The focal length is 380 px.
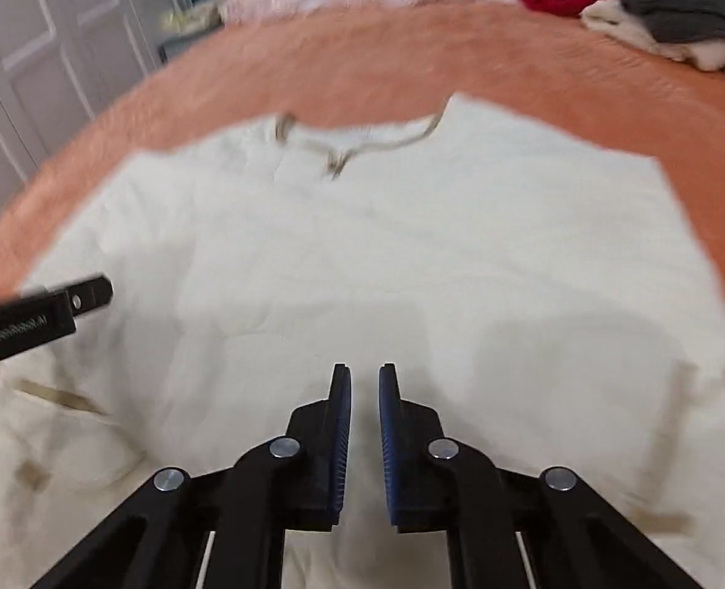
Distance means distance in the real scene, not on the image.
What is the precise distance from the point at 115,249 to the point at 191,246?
0.075 m

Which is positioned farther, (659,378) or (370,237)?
(370,237)

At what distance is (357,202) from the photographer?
246 mm

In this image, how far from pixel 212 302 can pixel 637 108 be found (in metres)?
0.491

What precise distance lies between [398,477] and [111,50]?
1.793 meters

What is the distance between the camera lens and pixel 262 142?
328 mm

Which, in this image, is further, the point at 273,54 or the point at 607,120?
the point at 273,54

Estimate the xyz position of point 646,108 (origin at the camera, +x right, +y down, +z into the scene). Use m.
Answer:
(0.350, -0.223, 0.330)

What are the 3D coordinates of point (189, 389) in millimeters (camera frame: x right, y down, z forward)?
(-80, 45, 162)

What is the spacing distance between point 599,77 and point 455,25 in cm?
35.0

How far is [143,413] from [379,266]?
142 mm

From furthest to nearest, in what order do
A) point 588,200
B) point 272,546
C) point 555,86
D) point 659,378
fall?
point 555,86 > point 588,200 > point 659,378 > point 272,546

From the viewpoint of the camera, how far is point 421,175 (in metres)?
0.253

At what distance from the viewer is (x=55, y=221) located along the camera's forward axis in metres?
0.362

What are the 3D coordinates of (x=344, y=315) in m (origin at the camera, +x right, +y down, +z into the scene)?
(-0.008, 0.010, 0.174)

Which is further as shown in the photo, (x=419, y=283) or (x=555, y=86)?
(x=555, y=86)

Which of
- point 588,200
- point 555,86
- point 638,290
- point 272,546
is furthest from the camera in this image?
point 555,86

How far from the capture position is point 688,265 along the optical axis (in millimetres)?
156

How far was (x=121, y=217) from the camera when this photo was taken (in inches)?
10.53

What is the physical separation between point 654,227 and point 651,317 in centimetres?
7.2

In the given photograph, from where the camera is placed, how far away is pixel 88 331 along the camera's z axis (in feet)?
0.625

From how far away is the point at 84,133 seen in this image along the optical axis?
574 millimetres

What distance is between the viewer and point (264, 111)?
42.5 centimetres
